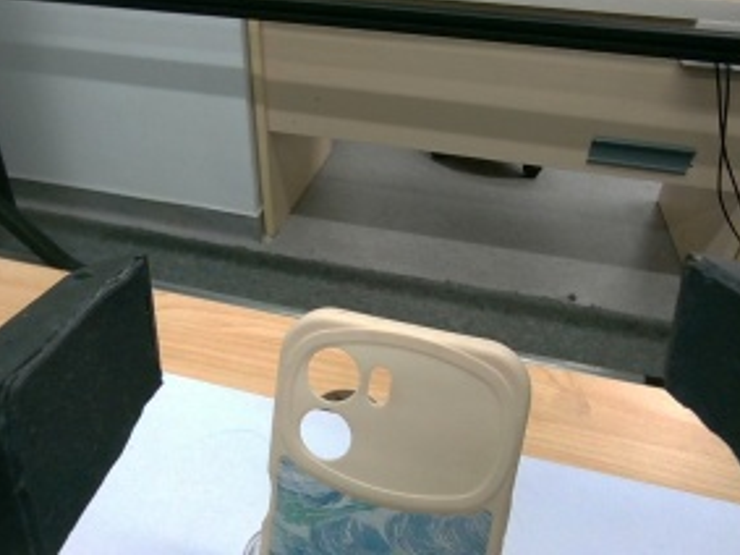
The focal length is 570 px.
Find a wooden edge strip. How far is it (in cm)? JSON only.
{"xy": [618, 420], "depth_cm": 37.1}
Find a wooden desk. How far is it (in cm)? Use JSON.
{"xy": [539, 95], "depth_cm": 124.0}
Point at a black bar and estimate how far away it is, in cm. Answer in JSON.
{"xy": [435, 17], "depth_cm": 89.3}
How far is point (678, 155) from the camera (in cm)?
122.9
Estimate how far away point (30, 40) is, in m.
1.474
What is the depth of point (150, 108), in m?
1.489
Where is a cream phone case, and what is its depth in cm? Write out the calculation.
Position in the image: (398, 443)
Edge pixels: (273, 428), (515, 470)
Size in pixels = √((515 − 273)² + (470 − 428)²) = 246 px
Physical size ≈ 8.0 cm
Depth = focal length × physical size / size in pixels = 570 × 8.0 / 246 = 18.5 cm
